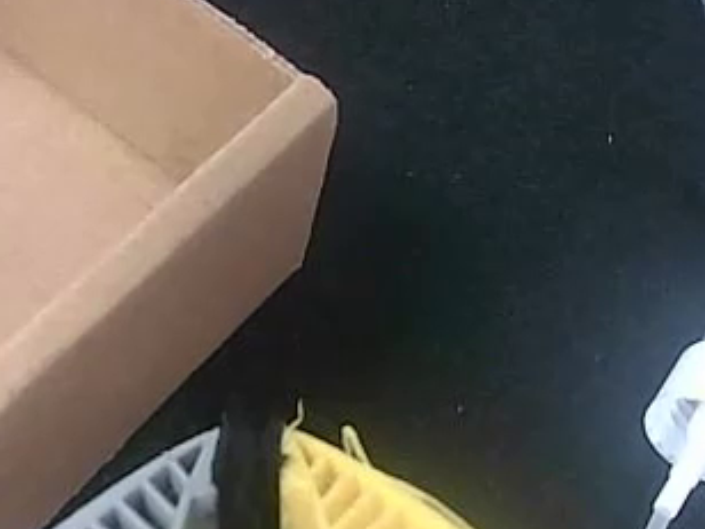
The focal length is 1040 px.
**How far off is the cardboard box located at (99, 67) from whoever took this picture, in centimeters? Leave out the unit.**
21.7

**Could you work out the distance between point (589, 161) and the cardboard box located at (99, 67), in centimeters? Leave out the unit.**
11.4

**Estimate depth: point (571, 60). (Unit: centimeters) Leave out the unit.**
26.5

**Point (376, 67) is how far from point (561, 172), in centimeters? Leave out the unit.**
5.2

